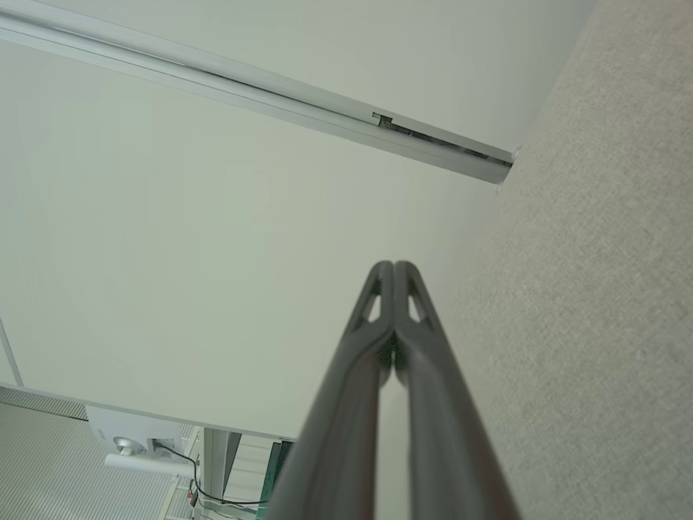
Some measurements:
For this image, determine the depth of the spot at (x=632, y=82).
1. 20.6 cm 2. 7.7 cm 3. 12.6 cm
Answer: 1.
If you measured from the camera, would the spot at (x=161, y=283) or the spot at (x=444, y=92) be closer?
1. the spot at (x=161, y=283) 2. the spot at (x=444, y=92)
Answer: 2.
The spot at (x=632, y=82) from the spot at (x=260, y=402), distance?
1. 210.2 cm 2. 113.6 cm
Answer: 2.
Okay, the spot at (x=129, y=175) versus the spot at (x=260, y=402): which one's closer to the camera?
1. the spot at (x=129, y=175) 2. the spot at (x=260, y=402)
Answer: 1.
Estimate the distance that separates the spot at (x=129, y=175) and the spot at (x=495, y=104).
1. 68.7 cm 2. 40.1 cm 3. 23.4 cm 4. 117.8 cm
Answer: 1.
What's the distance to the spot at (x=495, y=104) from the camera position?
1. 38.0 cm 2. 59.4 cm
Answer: 2.
